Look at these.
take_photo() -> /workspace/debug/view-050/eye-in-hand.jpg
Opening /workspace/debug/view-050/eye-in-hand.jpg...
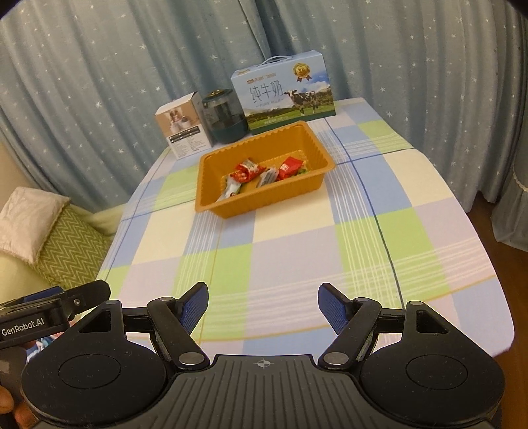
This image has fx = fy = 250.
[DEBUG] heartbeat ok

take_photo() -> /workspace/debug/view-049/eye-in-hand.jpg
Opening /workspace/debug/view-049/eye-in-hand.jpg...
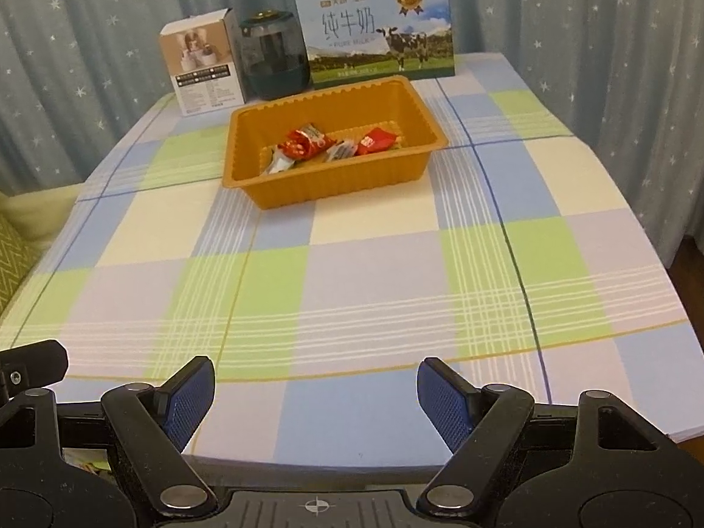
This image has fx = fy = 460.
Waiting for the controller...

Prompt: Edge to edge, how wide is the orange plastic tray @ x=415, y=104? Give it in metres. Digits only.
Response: 0.272

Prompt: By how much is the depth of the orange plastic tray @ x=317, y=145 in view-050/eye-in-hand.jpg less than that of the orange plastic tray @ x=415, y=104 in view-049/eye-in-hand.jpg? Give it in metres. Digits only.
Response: 0.112

